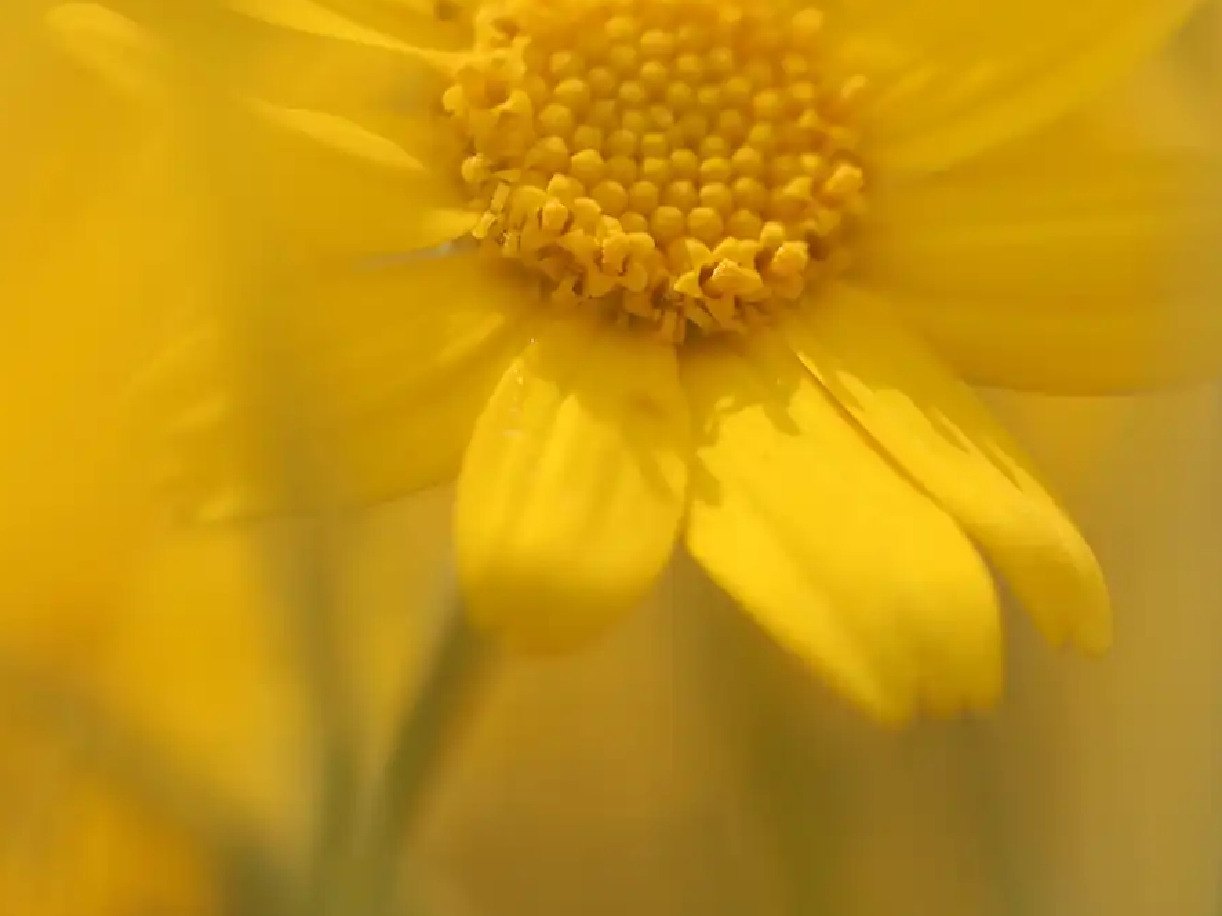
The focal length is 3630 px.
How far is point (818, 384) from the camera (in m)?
0.108
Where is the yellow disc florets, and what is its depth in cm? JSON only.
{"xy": [658, 140], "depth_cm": 11.3}
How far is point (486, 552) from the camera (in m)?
0.100
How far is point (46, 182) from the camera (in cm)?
11.5
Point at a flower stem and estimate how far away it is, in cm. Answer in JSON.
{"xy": [431, 724], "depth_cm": 10.7}
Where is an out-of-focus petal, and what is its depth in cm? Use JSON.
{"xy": [1110, 264], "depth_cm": 11.0}
